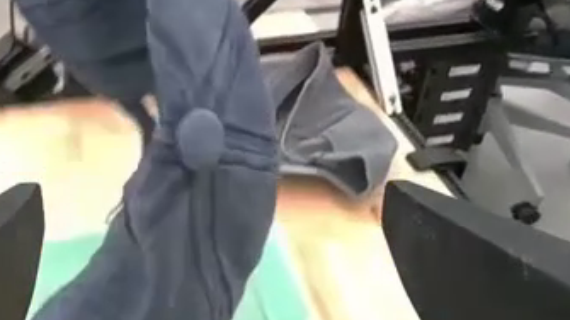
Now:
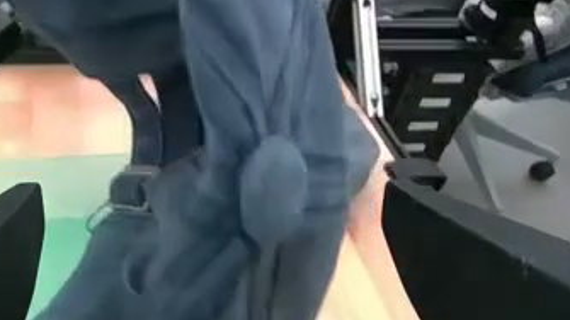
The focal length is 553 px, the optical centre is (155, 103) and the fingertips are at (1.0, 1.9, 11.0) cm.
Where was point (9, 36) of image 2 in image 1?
[47, 74]
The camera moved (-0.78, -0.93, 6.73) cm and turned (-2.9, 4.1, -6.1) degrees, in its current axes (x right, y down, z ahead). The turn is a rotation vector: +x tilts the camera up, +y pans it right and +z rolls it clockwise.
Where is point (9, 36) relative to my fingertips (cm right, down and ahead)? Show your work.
Same point in image 1: (47, 74)
Lens distortion: small
Without the rotation = (47, 74) rotated by (2.9, -4.1, 6.1) degrees = (10, 31)
Shift in y = 31 - 36 = -5 px, too small to triangulate
Depth by eye ~ 30.9 cm
Right of the camera = (x - centre x) * depth / focal length = (9 - 155) * 30.9 / 553 = -8.2 cm
Down from the camera = (y - centre y) * depth / focal length = (36 - 103) * 30.9 / 553 = -3.7 cm
From the fingertips = (right, down, depth) - fingertips = (-8.2, -3.7, 30.9) - (1.0, 1.9, 11.0) = (-9.2, -5.6, 19.9) cm
Would closing now pinch that exact spot? no
